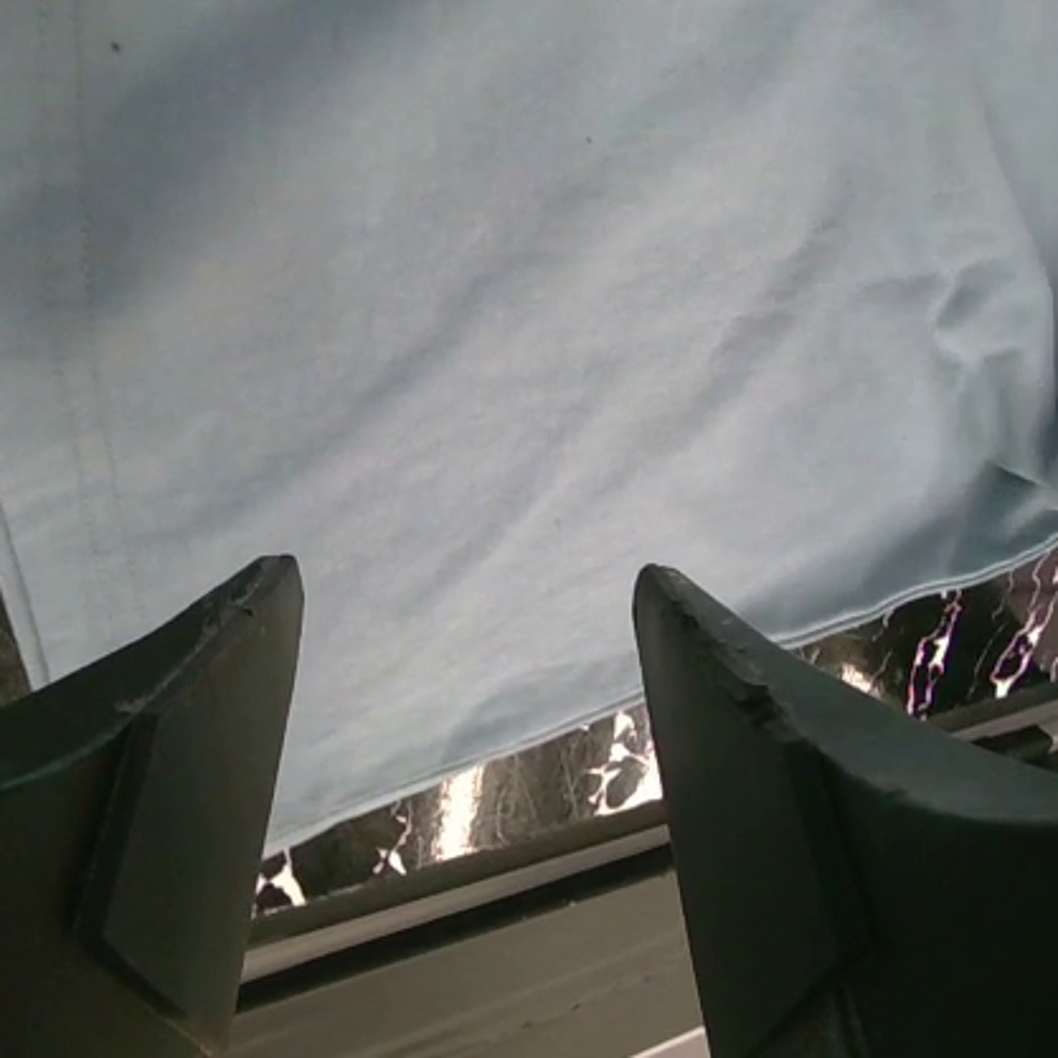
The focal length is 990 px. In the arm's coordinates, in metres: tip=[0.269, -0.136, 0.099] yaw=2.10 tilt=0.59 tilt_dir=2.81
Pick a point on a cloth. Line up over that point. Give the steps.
Cloth: pixel (485, 227)
Where the gripper would land: (289, 373)
Offset right in the image ≈ 0.048 m
Offset up in the image ≈ 0.028 m
Image right, in the arm's axes = (cos(yaw), sin(yaw)) = (cos(2.10), sin(2.10)) = (-0.505, 0.863)
Image up, in the arm's axes = (-sin(yaw), cos(yaw)) = (-0.863, -0.505)
Move = offset right · image right + offset up · image up = 0.048 · (-0.505, 0.863) + 0.028 · (-0.863, -0.505) = (-0.048, 0.027) m
Target = tip + move = (0.269, -0.136) + (-0.048, 0.027) = (0.221, -0.109) m
Distance to move = √((-0.048)² + 0.027²) = 0.055 m
Already lined up (within 0.02 m)? 0.055 ≥ 0.02, so no
